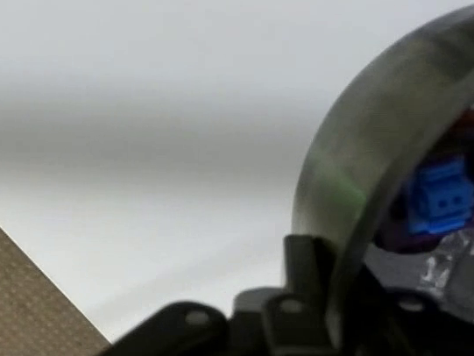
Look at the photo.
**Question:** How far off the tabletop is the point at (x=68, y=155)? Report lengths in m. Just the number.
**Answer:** 0.000

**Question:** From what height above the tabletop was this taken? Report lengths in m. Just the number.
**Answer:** 0.400

